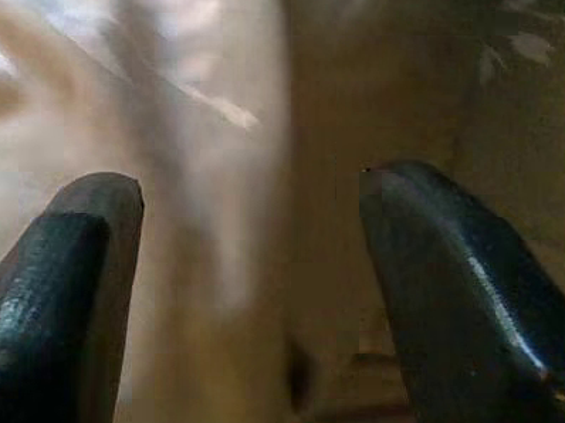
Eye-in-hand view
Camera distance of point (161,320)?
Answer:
about 120 mm
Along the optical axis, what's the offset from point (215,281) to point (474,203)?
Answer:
about -42 mm
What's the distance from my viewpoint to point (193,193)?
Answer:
about 130 mm
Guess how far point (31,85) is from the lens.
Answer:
about 147 mm
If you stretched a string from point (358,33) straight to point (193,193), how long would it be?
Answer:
about 87 mm
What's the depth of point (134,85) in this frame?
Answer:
about 143 mm
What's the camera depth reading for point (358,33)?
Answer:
about 182 mm
